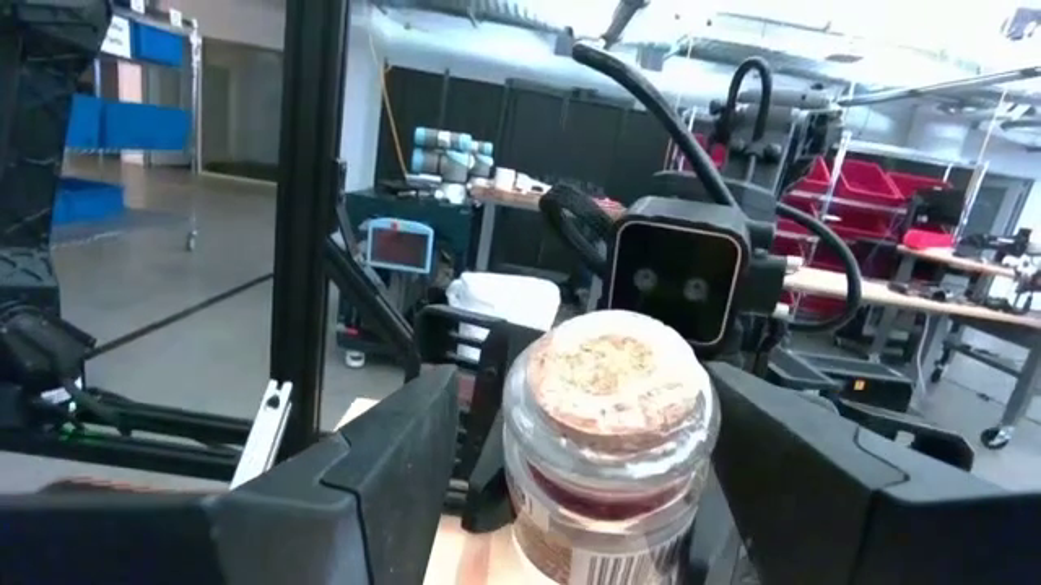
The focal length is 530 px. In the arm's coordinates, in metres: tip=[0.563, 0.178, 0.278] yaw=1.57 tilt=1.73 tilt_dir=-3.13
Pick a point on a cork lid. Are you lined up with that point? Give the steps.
Cork lid: pixel (620, 384)
Going straight down, the gripper lands at: (572, 382)
Offset right in the picture ≈ 0.006 m
Offset up in the picture ≈ -0.017 m
Picture right, in the arm's axes = (cos(yaw), sin(yaw)) = (cos(1.57), sin(1.57)) = (0.001, 1.000)
Picture up, in the arm's axes = (-sin(yaw), cos(yaw)) = (-1.000, 0.001)
Move = offset right × picture right + offset up × picture up = 0.006 × (0.001, 1.000) + (-0.017) × (-1.000, 0.001) = (0.017, 0.006) m
Target = tip + move = (0.563, 0.178) + (0.017, 0.006) = (0.580, 0.184) m
Length of the move = √(0.017² + 0.006²) = 0.018 m
Lined up (within 0.02 m)? 0.018 < 0.02, so yes
